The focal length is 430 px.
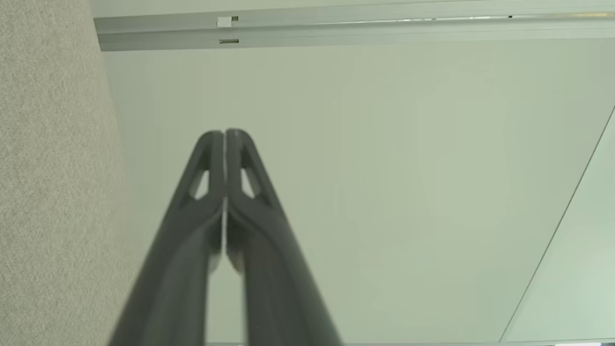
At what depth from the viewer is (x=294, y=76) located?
814mm

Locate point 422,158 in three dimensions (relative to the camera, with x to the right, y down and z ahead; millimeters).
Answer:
(235, -35, 974)

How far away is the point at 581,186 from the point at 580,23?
1.322 ft

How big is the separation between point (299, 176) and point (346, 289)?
40.9 centimetres

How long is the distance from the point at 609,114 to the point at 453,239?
0.409 m

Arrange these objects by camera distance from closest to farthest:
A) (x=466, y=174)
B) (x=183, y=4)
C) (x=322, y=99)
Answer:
1. (x=183, y=4)
2. (x=322, y=99)
3. (x=466, y=174)

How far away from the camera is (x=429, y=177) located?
1.009 metres

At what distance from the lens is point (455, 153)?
974 mm

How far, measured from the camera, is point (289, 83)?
0.822m

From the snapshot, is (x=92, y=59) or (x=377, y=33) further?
(x=377, y=33)

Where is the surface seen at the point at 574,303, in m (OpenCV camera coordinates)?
(0.692, 0.338, 1.334)

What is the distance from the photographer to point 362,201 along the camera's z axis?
1034 mm

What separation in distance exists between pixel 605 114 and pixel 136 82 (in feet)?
3.012

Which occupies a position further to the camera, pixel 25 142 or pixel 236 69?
pixel 236 69

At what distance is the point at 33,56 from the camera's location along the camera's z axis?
247mm

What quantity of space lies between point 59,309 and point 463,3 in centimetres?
74.8

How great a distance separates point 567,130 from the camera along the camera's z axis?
0.971 metres

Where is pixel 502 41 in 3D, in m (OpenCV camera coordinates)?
(0.342, -0.235, 0.824)

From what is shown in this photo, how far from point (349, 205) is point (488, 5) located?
1.619 ft

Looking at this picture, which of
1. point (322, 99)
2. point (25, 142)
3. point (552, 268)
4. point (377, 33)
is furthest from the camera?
point (552, 268)

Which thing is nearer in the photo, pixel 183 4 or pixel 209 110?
pixel 183 4

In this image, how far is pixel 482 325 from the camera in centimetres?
138.1

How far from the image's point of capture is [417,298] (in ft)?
4.175
